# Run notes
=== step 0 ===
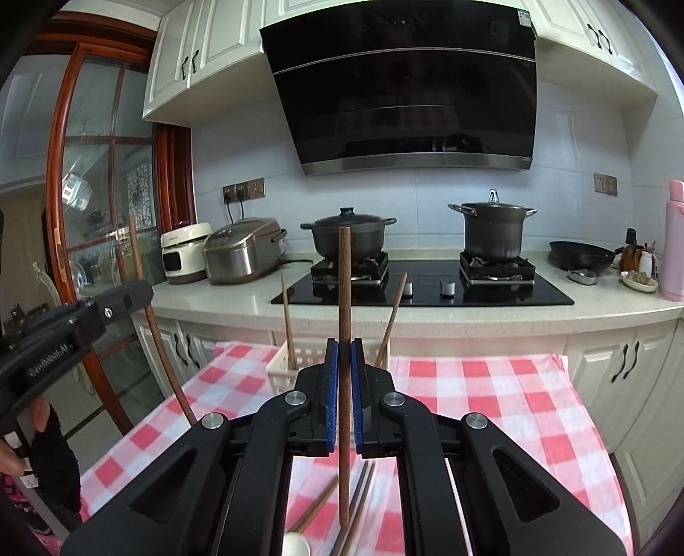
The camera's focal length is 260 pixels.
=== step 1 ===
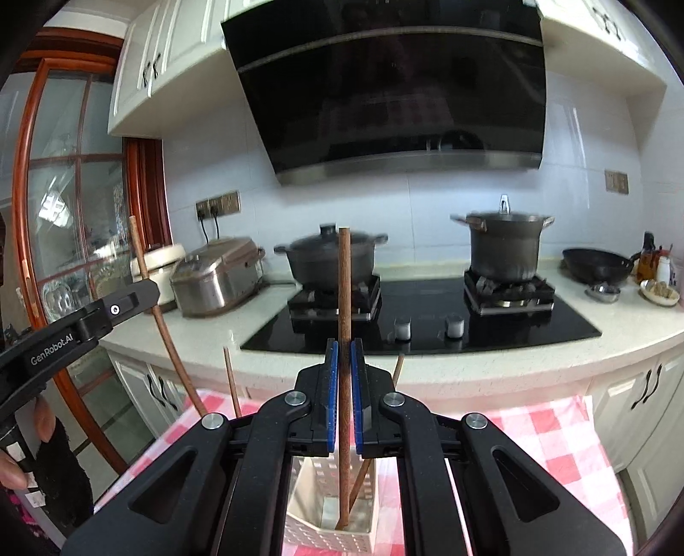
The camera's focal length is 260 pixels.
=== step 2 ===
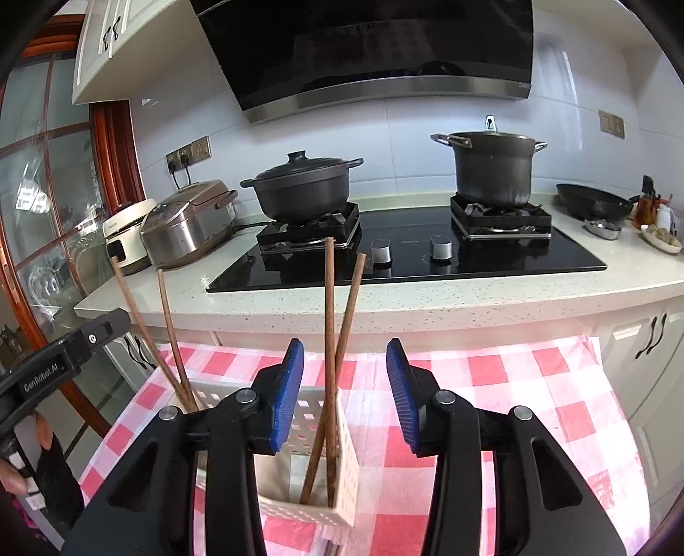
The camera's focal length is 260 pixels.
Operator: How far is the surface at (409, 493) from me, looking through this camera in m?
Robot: 0.202 m
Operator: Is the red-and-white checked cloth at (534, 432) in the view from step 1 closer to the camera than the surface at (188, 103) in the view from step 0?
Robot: yes
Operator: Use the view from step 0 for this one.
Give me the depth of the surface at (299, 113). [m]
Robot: 0.800 m
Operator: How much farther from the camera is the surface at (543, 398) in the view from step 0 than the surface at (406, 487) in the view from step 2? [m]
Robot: 0.132 m
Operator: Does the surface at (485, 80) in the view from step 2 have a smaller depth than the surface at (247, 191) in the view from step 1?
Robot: yes
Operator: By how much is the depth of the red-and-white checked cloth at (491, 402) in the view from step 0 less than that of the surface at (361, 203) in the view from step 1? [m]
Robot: 0.540 m
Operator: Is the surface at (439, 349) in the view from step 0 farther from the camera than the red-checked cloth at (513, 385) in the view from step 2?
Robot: yes
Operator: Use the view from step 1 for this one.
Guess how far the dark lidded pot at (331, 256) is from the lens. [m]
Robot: 0.598 m
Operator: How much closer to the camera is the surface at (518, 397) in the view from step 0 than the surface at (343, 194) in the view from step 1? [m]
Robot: 0.553 m
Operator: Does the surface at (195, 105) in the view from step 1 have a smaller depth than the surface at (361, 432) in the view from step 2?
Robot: no
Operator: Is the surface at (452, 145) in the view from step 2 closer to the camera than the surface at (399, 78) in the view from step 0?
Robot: yes
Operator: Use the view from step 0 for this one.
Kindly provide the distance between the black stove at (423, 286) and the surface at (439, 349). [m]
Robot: 0.210 m
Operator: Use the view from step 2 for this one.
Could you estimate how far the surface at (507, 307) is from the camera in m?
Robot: 0.309 m
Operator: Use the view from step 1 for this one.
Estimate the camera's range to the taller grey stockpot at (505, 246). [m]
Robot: 0.512 m
